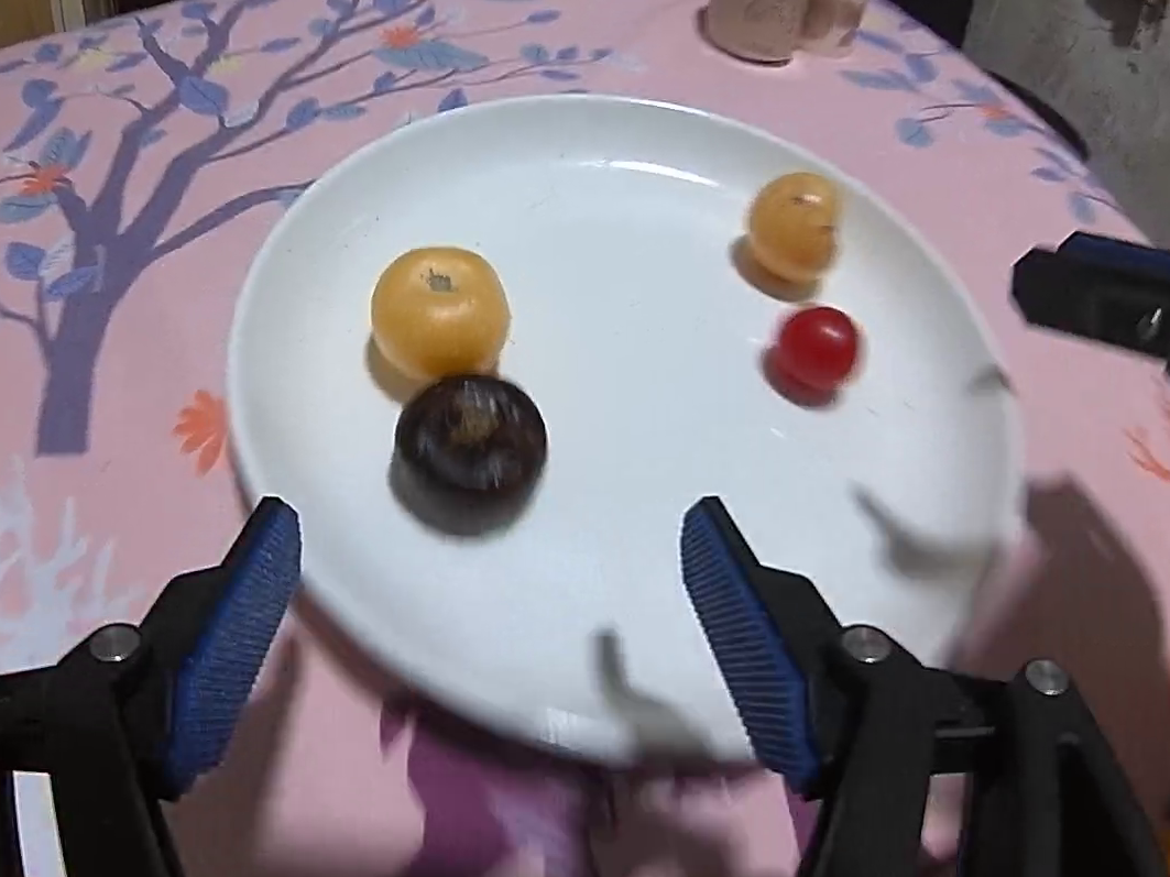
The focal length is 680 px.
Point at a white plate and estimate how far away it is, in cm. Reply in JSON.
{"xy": [556, 631], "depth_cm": 16.0}
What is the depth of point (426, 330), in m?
0.190
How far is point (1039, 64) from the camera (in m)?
1.104
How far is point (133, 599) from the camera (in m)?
0.167
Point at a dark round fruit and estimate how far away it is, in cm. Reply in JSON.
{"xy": [471, 441], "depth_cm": 17.2}
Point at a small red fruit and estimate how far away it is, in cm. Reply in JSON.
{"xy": [813, 357], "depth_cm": 19.9}
